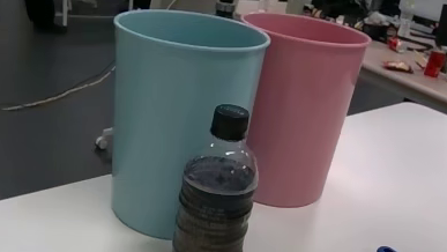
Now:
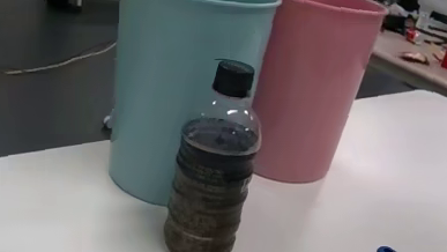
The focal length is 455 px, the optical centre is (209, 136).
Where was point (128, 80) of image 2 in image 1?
[128, 122]
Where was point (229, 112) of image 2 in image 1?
[227, 153]
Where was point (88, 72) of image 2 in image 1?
[77, 92]
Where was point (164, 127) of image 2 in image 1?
[165, 166]
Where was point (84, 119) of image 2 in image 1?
[76, 140]
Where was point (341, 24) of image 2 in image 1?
[327, 58]
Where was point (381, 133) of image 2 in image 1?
[370, 150]
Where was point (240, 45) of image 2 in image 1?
[234, 86]
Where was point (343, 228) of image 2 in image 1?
[339, 250]
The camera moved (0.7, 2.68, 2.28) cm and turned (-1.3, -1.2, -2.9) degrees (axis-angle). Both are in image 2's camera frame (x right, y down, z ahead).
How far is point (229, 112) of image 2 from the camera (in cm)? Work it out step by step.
Same point in image 1: (227, 153)
Lens distortion: small
Corrected for the turn = (227, 153) rotated by (1.3, 1.2, 2.9) degrees = (236, 144)
Parallax in y = 144 − 112 = 32 px
Pixels from centre = 144 − 136 = 8 px
Depth = (focal length × move down − pixels from centre × move ahead) ÷ parallax = (455 × 2.68 − 8 × 2.28) ÷ 32 = (1219.4 − 18.24) ÷ 32 = 1201.16 ÷ 32 = 37.5 cm
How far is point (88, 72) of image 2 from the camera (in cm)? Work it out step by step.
Same point in image 1: (77, 92)
Lens distortion: small
Corrected for the turn = (77, 92) rotated by (1.3, 1.2, 2.9) degrees = (90, 75)
Parallax in y = 75 − 72 = 3 px, too small to triangulate
Estimated depth ≈ 312.7 cm
